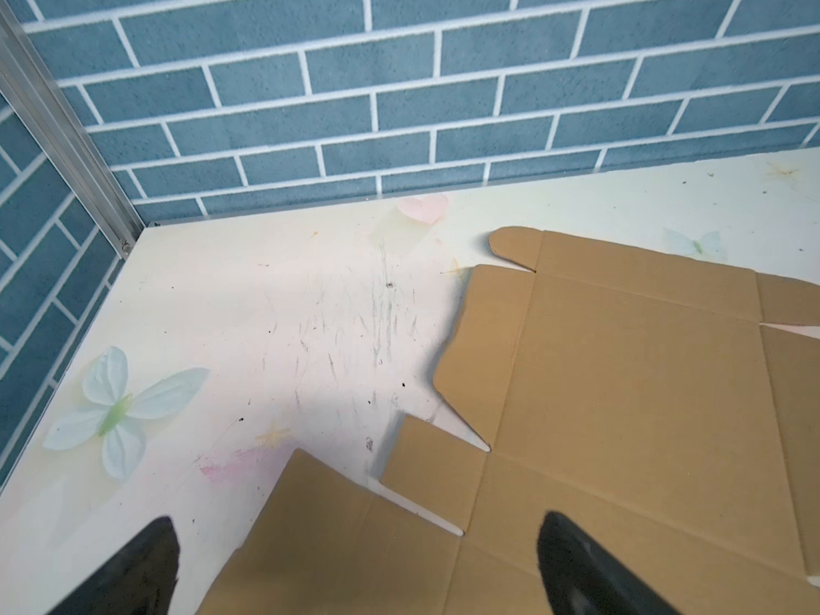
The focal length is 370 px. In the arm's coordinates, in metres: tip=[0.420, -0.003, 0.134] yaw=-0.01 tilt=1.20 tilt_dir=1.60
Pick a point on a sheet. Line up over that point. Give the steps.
Sheet: at (640, 413)
Spot straight below the gripper: (380, 588)
Offset right in the picture ≈ 0.161 m
Offset up in the picture ≈ 0.079 m
Picture right, in the arm's axes = (cos(yaw), sin(yaw)) = (cos(-0.01), sin(-0.01)) = (1.000, -0.010)
Picture up, in the arm's axes = (-sin(yaw), cos(yaw)) = (0.010, 1.000)
Move = offset right * picture right + offset up * picture up = 0.161 * (1.000, -0.010) + 0.079 * (0.010, 1.000) = (0.162, 0.077) m
New position = tip + move = (0.420, -0.003) + (0.162, 0.077) = (0.582, 0.074) m
Length of the move = sqrt(0.162^2 + 0.077^2) = 0.179 m
Already lined up (within 0.02 m)? 0.179 >= 0.02, so no
